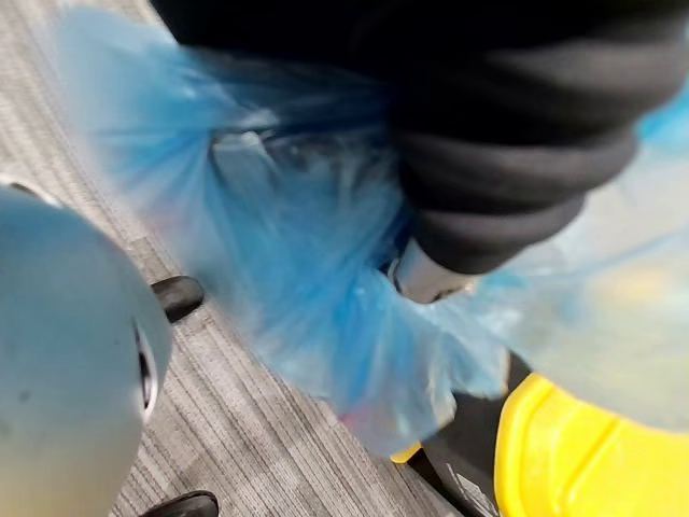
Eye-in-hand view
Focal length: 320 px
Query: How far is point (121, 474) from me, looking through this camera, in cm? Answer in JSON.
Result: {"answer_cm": 13.9}
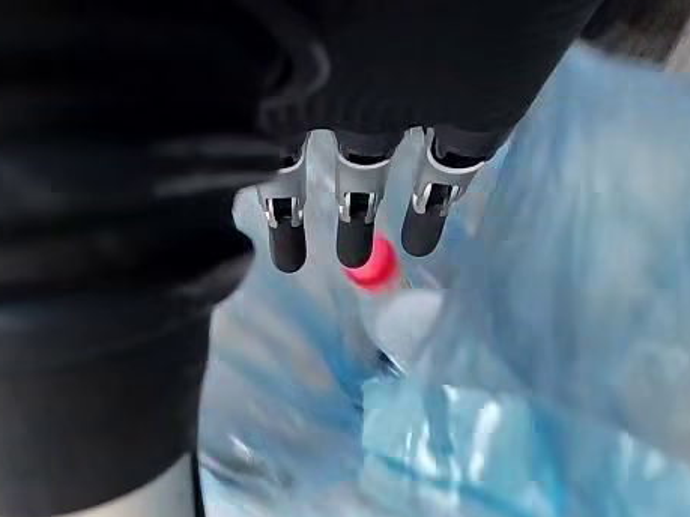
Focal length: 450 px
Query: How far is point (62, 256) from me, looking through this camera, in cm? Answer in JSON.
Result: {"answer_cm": 5.0}
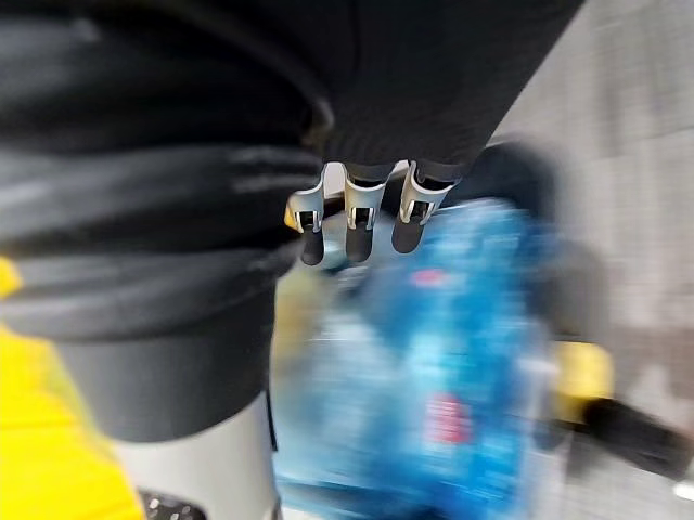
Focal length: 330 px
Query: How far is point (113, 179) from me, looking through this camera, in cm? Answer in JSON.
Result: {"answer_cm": 4.2}
